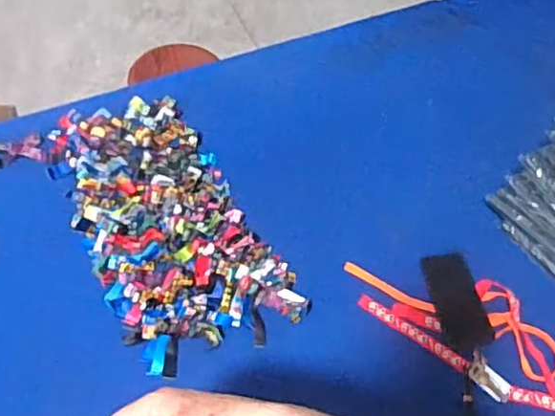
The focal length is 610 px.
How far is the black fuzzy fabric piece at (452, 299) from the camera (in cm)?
98.6
